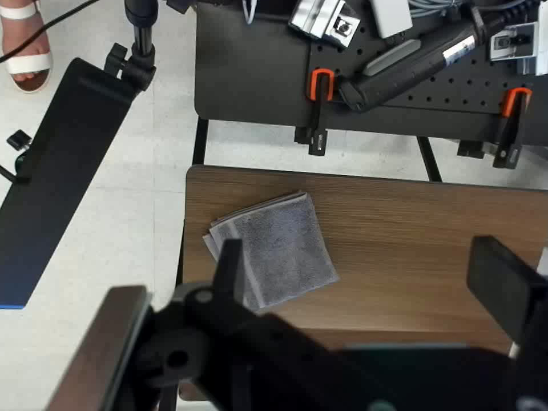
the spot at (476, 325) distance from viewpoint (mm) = 770
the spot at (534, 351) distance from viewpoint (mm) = 81
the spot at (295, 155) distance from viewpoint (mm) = 1343
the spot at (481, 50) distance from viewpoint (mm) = 524
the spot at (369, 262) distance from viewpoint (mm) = 708
